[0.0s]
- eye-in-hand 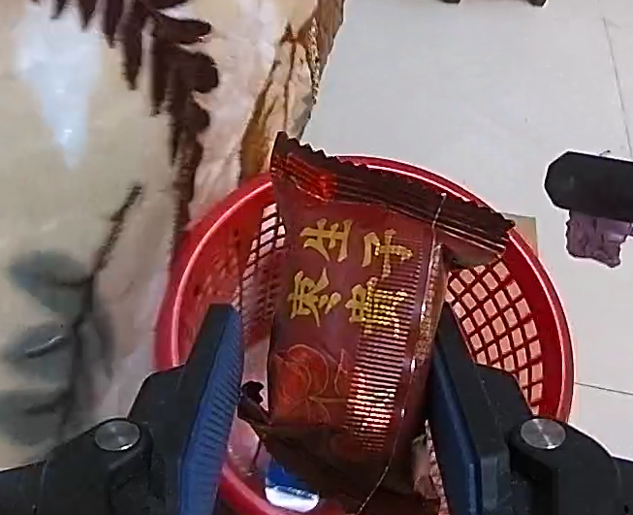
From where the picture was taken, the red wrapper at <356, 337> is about 9.8 cm away.
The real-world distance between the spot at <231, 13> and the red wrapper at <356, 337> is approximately 20.0 cm.
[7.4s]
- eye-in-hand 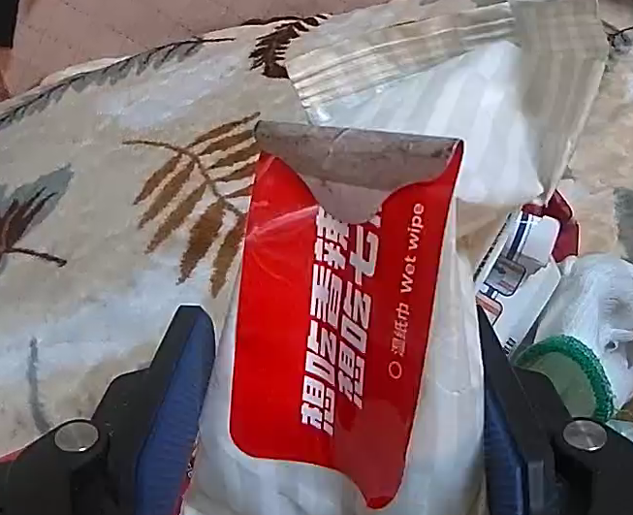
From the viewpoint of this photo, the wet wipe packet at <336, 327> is 10.1 cm away.
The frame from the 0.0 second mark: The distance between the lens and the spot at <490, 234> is 10.7 cm.
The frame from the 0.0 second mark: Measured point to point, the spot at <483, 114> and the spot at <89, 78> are 72.3 cm apart.
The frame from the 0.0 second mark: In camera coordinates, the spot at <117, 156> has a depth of 19.7 cm.
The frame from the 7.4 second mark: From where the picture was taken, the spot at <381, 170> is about 9.7 cm away.
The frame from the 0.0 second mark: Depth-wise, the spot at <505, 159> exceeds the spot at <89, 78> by 59.0 cm.
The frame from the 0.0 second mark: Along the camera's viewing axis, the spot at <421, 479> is 10.4 cm out.
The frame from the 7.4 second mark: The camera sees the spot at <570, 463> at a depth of 7.4 cm.
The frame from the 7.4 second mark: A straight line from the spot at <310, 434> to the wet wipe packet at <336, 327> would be 2.0 cm long.
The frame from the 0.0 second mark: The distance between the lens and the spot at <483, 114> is 82.8 cm.
